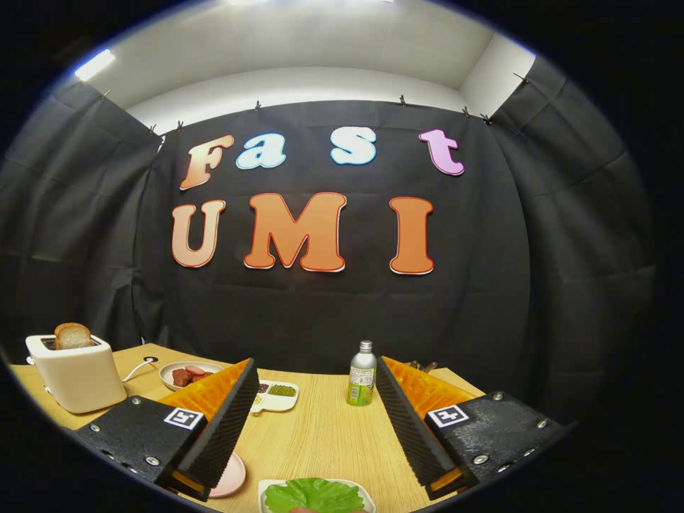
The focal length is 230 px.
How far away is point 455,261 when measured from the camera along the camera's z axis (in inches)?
31.83

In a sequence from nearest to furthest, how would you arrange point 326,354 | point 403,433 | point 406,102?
point 403,433, point 326,354, point 406,102

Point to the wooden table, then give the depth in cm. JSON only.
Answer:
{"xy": [318, 434], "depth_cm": 31.3}

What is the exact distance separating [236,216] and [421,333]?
0.881m

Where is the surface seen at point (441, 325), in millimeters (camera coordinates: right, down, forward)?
(373, 287, 777)

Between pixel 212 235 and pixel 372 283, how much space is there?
68.2cm

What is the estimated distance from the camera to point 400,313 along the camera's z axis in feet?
2.581

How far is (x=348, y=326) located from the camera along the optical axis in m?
0.784

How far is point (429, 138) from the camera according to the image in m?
0.904

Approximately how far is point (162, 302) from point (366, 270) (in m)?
0.986

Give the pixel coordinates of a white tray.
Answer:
(269, 489)

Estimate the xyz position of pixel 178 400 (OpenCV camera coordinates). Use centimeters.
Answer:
(-7.1, 7.3, 6.4)

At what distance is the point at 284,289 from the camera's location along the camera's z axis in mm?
814

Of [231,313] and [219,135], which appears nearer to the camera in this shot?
[231,313]

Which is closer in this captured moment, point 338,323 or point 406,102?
point 338,323

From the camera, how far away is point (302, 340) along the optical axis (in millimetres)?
784

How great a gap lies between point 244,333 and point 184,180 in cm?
90.6

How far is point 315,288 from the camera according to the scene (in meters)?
0.807

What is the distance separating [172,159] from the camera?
3.163 ft
